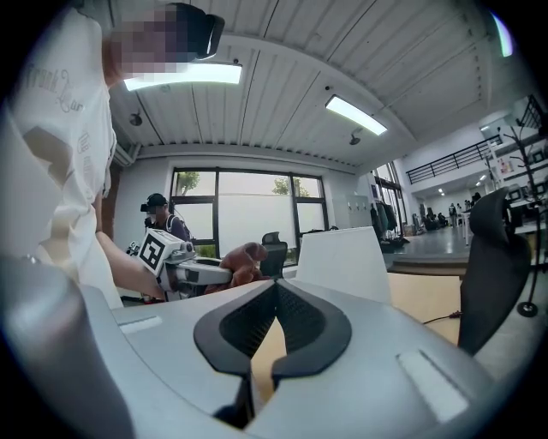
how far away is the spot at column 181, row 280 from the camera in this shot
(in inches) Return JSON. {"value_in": 7.4}
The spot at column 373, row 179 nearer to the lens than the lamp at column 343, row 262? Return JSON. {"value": false}
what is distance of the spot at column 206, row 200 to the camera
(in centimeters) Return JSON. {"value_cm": 224.5}
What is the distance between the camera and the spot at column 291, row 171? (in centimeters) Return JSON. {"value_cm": 292.6}
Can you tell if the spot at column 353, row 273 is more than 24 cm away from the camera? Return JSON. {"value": false}
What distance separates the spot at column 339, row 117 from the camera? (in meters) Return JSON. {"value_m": 1.648}
